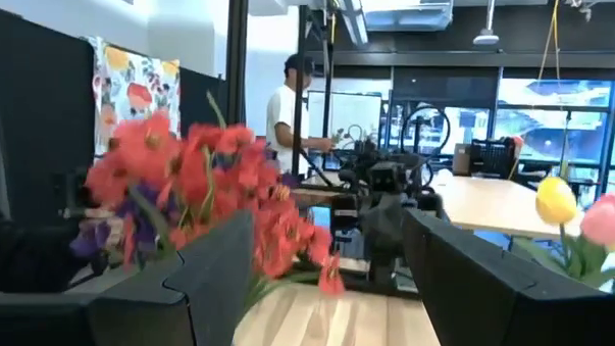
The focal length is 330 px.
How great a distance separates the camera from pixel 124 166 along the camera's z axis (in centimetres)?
20.1

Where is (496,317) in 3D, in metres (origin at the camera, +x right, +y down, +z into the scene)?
(0.038, 0.029, 0.066)

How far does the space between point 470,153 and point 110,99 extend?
136.90 inches

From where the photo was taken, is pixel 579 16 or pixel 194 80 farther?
pixel 579 16

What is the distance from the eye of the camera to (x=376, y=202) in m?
0.534

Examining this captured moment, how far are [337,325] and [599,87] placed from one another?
5230 millimetres

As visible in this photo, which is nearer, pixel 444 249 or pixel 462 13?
pixel 444 249

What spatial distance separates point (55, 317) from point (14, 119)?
2.492 m

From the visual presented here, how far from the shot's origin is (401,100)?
4670 mm

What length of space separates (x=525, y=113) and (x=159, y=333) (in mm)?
5251

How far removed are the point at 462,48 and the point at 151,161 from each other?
16.449 feet

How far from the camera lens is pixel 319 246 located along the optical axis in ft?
0.890

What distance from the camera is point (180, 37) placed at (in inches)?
139.30

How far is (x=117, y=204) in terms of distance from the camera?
0.684 ft

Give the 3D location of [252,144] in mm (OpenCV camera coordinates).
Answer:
(-41, -21, 246)

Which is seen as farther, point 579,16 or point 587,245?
point 579,16

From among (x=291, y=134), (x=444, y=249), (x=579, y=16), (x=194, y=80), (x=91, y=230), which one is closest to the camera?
(x=444, y=249)

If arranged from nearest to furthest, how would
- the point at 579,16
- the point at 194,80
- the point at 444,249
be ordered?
the point at 444,249
the point at 194,80
the point at 579,16

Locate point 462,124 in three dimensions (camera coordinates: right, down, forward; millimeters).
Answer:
(2128, -673, 4555)

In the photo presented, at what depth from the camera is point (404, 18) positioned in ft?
13.910

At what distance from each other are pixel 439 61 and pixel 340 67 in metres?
1.342

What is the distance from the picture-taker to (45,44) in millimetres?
2066

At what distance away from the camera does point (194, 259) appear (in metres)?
0.071
